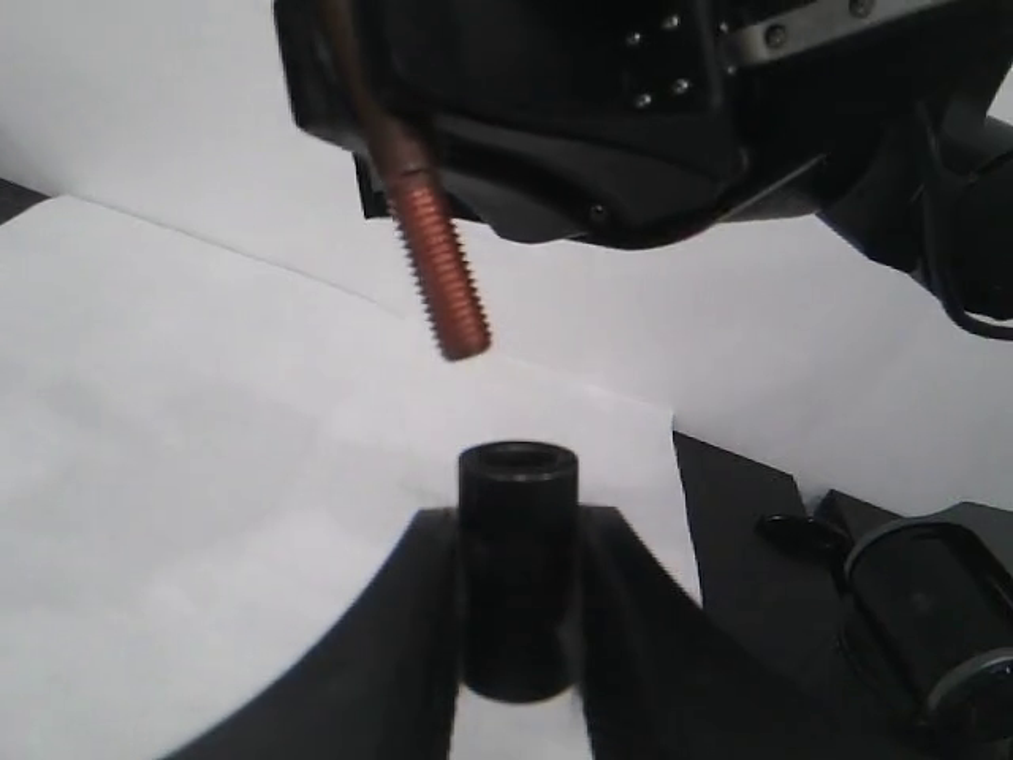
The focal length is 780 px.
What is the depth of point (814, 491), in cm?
69.9
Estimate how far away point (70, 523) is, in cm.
40.5
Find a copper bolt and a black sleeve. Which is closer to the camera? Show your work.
Copper bolt: pixel (442, 269), depth ~ 12.9 cm
Black sleeve: pixel (519, 523), depth ~ 10.3 cm
Compare the depths: 10.3 < 12.9
Closer: black sleeve
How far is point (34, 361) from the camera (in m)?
0.489
